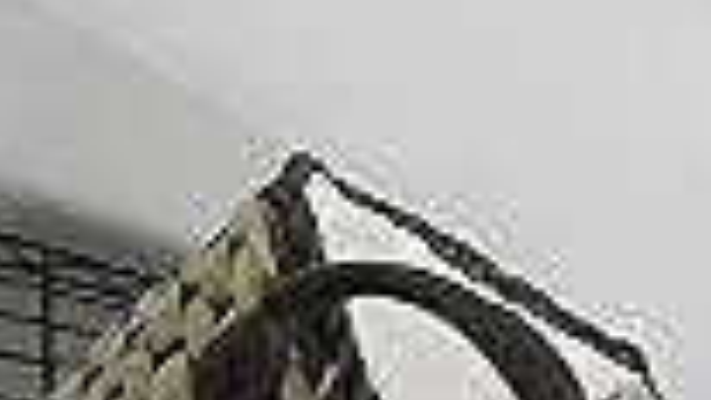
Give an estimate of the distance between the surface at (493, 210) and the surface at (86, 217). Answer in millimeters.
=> 398mm
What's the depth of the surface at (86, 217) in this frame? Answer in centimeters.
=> 49.8cm
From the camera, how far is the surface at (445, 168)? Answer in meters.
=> 0.612m
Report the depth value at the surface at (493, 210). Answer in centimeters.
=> 67.4cm
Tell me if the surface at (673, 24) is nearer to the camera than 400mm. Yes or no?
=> no
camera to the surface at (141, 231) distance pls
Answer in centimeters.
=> 52.6cm
